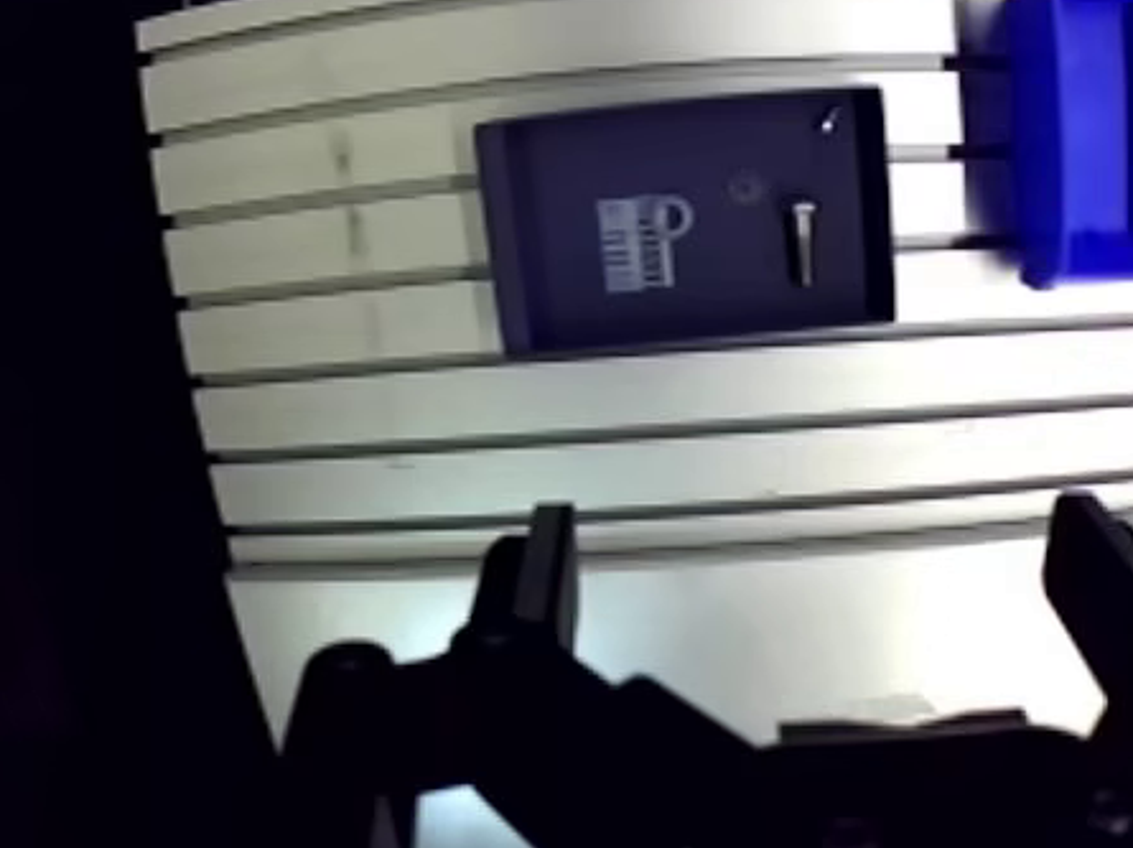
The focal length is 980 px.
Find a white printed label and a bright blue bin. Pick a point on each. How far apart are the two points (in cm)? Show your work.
White printed label: pixel (640, 222), depth ≈ 51.5 cm
Bright blue bin: pixel (1116, 36), depth ≈ 47.7 cm
Difference across the image ≈ 29.1 cm
Depth difference = 51.5 − 47.7 = 3.8 cm
Total distance = √(difference across the image² + depth difference²) = √(29.1² + 3.8²) = 29.3 cm
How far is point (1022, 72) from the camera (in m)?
0.470
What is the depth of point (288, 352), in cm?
54.9
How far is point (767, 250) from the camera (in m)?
0.518
